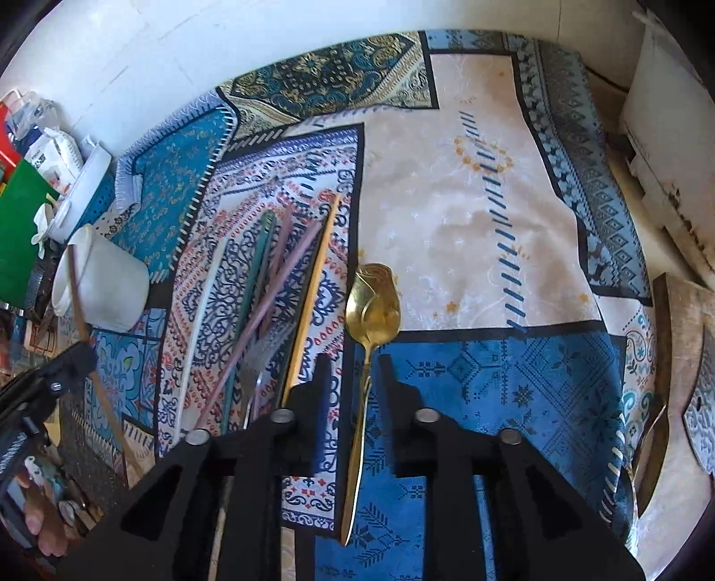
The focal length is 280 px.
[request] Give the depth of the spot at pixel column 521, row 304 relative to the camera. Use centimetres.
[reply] 14.7 cm
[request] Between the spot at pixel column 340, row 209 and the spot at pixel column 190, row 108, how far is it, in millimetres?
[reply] 287 mm
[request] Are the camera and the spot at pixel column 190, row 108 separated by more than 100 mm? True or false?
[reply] True
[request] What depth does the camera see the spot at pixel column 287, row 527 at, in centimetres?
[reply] 13.4 cm
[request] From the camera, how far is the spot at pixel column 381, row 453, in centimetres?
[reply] 14.1 cm
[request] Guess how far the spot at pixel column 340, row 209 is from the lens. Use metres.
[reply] 0.196 m
